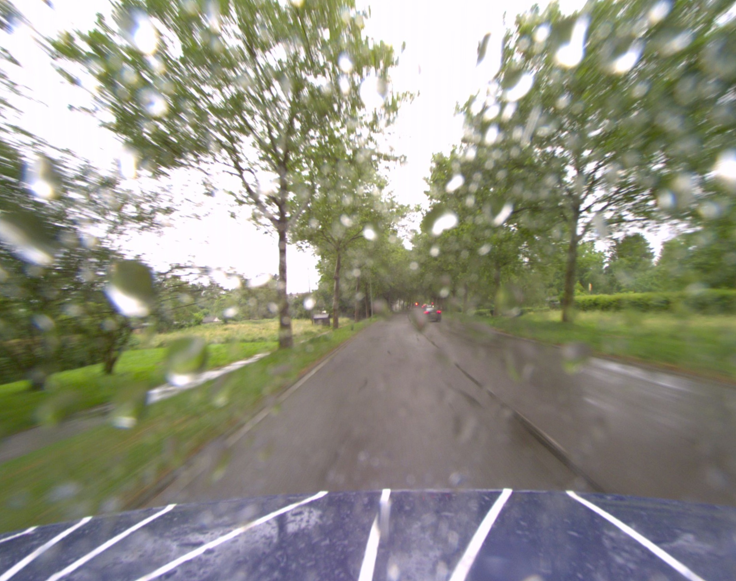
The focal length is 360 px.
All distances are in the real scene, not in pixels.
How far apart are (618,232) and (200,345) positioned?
34.4 metres

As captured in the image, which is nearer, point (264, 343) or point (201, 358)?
point (201, 358)

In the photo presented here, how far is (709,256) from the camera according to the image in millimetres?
27794

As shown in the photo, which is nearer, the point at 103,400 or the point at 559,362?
the point at 559,362

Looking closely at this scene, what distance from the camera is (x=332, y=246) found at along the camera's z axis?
28.7 meters

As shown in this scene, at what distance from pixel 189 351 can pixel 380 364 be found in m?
23.6

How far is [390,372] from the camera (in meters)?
9.18

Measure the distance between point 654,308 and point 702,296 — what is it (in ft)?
15.2

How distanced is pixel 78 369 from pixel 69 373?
2.08 meters

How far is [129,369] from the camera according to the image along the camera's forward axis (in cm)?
2034

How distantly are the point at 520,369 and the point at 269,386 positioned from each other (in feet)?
20.1

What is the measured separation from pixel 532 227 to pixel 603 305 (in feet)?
74.4

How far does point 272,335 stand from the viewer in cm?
3717

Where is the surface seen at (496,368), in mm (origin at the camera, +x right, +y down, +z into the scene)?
(3374, 2049, 9049)

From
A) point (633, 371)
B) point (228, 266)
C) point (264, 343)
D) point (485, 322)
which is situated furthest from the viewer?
point (264, 343)

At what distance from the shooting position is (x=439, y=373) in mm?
8832

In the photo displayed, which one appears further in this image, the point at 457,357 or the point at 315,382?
the point at 457,357

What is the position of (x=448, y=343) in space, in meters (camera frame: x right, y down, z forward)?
(3.64, 2.41, 15.80)

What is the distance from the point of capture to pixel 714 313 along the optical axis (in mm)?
24061

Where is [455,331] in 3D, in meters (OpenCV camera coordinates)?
(5.71, 2.68, 22.70)

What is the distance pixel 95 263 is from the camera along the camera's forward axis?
13.6 metres

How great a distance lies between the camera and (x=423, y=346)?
1503 centimetres

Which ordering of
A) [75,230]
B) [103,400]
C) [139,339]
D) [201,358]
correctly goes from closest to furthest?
[75,230] < [103,400] < [201,358] < [139,339]
